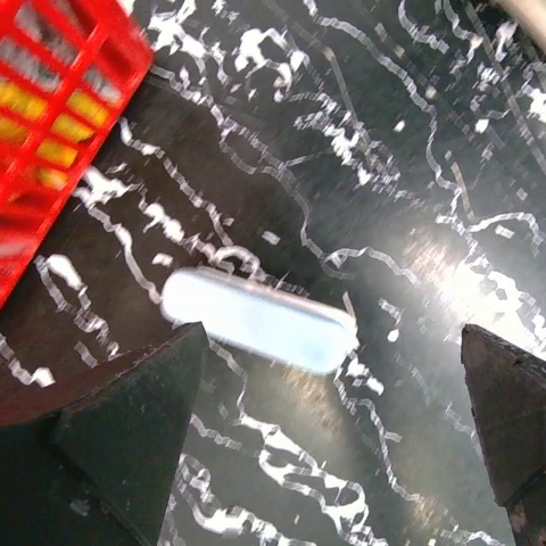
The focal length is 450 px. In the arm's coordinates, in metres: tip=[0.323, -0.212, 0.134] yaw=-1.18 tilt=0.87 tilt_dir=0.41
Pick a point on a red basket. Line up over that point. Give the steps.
Red basket: pixel (57, 65)
Spot straight below the gripper: (336, 314)
Gap right in the image ≈ -0.123 m
Gap up in the image ≈ 0.111 m
Image right, in the arm's axes = (cos(yaw), sin(yaw)) = (cos(-1.18), sin(-1.18)) = (0.381, -0.925)
Image up, in the arm's axes = (-sin(yaw), cos(yaw)) = (0.925, 0.381)
Move = gap right × image right + gap up × image up = -0.123 × (0.381, -0.925) + 0.111 × (0.925, 0.381) = (0.056, 0.156) m
Target = tip + move = (0.323, -0.212) + (0.056, 0.156) = (0.379, -0.056) m
Distance to move = √(0.056² + 0.156²) = 0.166 m
Lined up before the move (within 0.02 m)? 0.166 ≥ 0.02, so no
